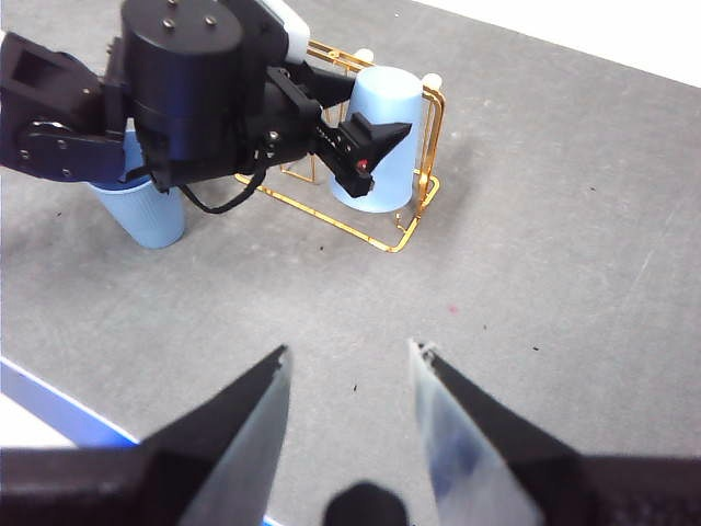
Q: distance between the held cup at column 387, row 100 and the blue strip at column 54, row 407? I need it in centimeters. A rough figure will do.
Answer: The estimated distance from the blue strip at column 54, row 407 to the held cup at column 387, row 100 is 40 centimeters.
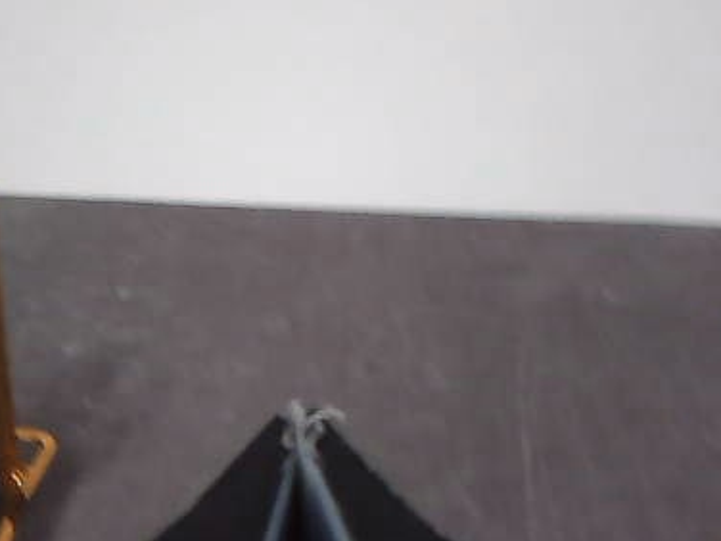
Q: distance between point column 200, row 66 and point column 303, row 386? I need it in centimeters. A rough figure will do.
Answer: The estimated distance from point column 303, row 386 to point column 200, row 66 is 34 centimeters.
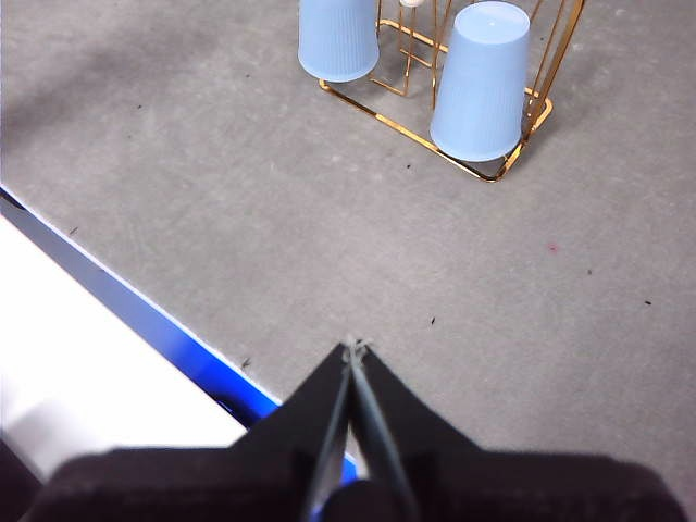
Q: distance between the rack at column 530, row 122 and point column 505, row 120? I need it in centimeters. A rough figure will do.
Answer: The estimated distance from point column 505, row 120 to the rack at column 530, row 122 is 9 centimeters.
